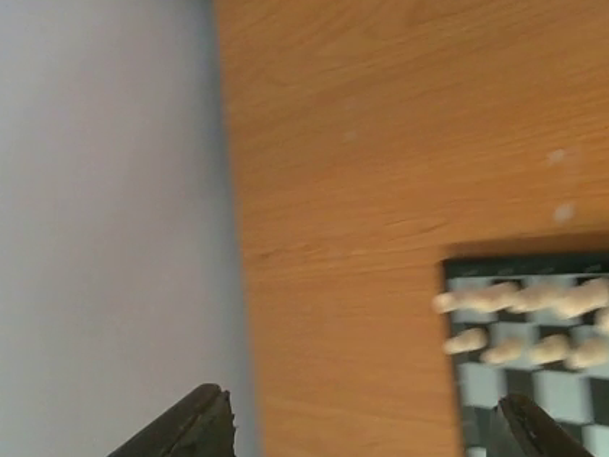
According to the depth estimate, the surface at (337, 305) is 0.56 m from the camera.
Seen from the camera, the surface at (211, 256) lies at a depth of 0.74 m.
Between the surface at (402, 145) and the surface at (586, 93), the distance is 0.16 m.
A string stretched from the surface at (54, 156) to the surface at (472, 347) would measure 0.48 m.
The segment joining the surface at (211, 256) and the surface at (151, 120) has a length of 0.18 m.
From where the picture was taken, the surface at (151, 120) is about 0.70 m away.
